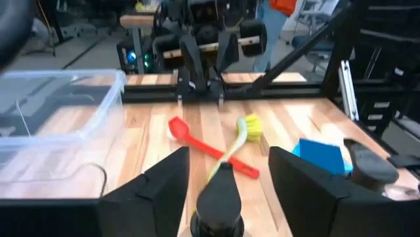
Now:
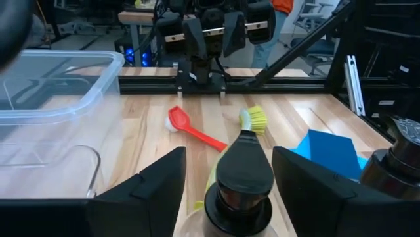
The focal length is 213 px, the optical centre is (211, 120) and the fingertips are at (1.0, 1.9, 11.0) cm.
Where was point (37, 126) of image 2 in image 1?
[50, 149]
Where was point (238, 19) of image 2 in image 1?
[231, 38]
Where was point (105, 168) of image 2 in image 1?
[111, 178]
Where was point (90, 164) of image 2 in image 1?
[98, 180]
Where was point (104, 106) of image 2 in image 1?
[109, 123]
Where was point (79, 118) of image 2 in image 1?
[87, 140]
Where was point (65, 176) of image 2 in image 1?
[75, 189]
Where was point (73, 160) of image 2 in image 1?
[82, 176]
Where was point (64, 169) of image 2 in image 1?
[74, 184]
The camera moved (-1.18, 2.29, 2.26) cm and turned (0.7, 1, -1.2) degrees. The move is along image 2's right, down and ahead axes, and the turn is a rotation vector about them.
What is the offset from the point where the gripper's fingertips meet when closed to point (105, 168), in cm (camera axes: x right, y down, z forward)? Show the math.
Match in image 1: (111, 178)
Lens distortion: small, but the shift is too small to rely on once the turn is undone
Depth ≈ 29.9 cm
Right of the camera = (x - centre x) * depth / focal length = (105 - 211) * 29.9 / 213 = -14.9 cm
Down from the camera = (y - centre y) * depth / focal length = (168 - 120) * 29.9 / 213 = 6.7 cm
Offset = (right, down, depth) - fingertips = (-14.9, 6.7, 29.9) - (1.0, 1.9, 11.0) = (-15.9, 4.8, 18.9) cm
Between the fingers? no
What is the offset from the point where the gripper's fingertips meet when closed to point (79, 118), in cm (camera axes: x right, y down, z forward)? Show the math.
Match in image 1: (87, 140)
Lens distortion: small
Without the rotation = (87, 140) rotated by (-0.7, -1, 1.2) degrees = (81, 140)
Parallax in y = 140 - 118 = 22 px
Pixels from centre = 140 - 120 = 20 px
Depth = (focal length * move down - pixels from centre * move ahead) / parallax = (213 * 2.29 - 20 * 2.26) / 22 = (487.77 - 45.2) / 22 = 442.57 / 22 = 20.1 cm
Right of the camera = (x - centre x) * depth / focal length = (79 - 211) * 20.1 / 213 = -12.5 cm
Down from the camera = (y - centre y) * depth / focal length = (118 - 120) * 20.1 / 213 = -0.2 cm
Offset = (right, down, depth) - fingertips = (-12.5, -0.2, 20.1) - (1.0, 1.9, 11.0) = (-13.5, -2.1, 9.1) cm
Between the fingers? no
